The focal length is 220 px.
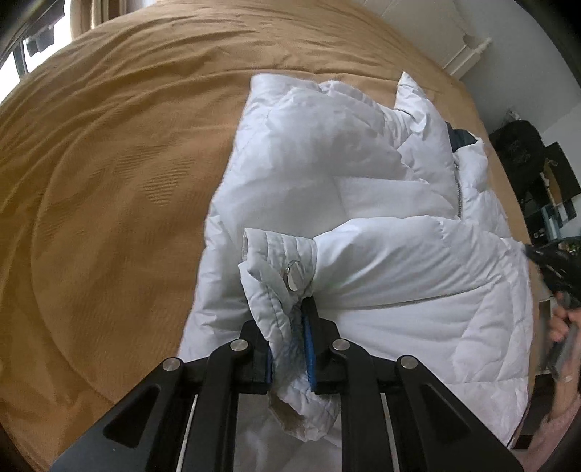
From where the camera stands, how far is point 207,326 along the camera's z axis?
8.9cm

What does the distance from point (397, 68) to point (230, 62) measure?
34.3 centimetres

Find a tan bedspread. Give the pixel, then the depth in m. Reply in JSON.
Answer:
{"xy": [109, 162], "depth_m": 0.099}

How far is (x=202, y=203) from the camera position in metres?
0.112

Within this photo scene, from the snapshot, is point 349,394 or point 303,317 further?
point 303,317

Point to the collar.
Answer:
(414, 98)

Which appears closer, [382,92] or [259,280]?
[259,280]

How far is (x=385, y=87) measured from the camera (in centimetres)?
23.3

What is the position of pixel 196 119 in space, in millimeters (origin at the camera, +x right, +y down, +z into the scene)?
(-61, -85, 129)

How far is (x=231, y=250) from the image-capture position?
10.0 centimetres

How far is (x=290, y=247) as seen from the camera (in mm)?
101

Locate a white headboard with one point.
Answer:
(435, 25)

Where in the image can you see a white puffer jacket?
(326, 203)

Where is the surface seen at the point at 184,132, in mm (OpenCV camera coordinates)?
(-65, -71, 122)

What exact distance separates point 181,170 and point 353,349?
0.403 feet

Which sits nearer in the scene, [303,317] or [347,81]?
[303,317]

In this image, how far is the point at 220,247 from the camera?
9.9 centimetres

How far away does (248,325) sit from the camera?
91 mm

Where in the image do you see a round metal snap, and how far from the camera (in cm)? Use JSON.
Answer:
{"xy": [295, 276], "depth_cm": 10.0}

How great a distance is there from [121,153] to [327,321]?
150 mm

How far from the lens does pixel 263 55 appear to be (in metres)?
0.173

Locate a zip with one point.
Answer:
(459, 189)

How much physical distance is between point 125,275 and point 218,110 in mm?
127
